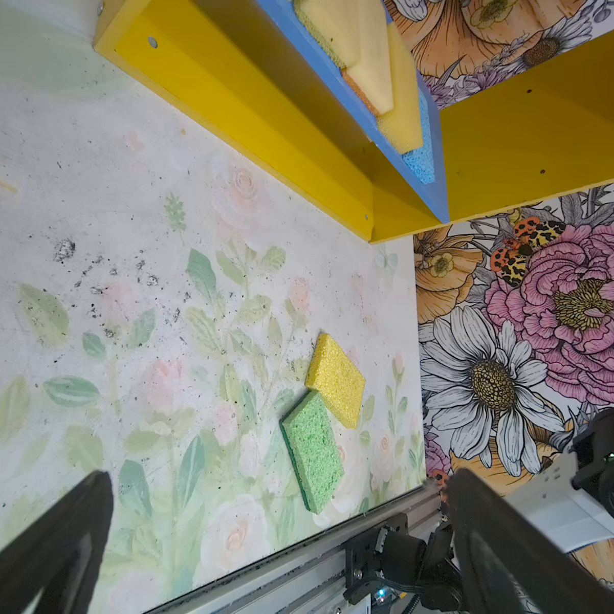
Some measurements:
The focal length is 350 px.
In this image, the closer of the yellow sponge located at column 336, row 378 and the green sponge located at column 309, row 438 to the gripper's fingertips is the green sponge.
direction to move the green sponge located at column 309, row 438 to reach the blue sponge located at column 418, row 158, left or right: right
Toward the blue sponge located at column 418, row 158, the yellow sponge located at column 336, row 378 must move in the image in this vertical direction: up.
